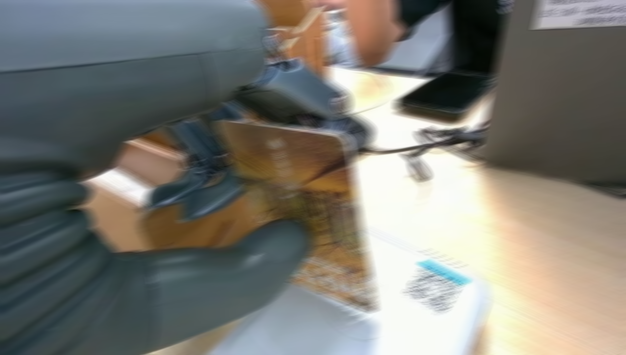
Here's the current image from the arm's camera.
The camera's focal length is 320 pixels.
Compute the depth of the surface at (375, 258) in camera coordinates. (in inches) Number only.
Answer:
6.7
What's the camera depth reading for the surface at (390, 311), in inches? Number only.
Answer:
5.7
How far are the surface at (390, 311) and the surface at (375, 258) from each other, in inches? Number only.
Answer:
1.2
